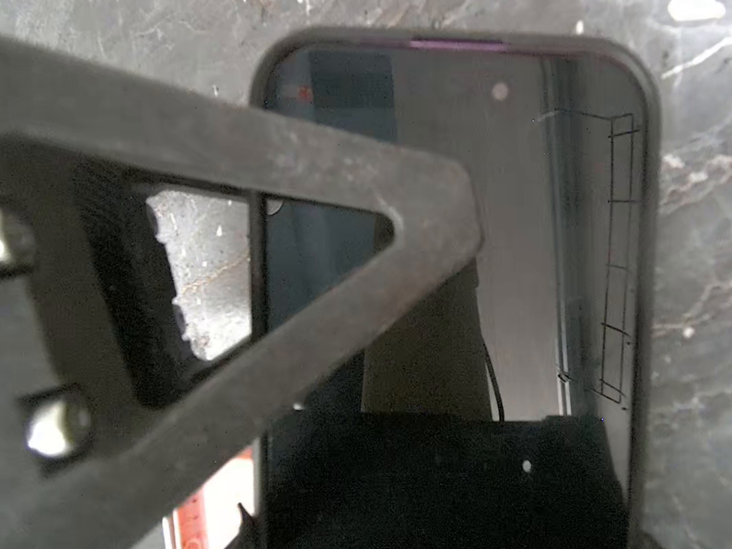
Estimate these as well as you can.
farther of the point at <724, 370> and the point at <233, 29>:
The point at <233, 29>.
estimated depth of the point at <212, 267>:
16.7 cm.
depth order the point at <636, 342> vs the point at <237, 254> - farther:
The point at <237, 254>.
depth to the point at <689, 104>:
8.1 cm.
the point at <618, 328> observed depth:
8.6 cm.
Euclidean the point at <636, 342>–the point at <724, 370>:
1.6 cm.
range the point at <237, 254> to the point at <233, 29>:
6.7 cm.
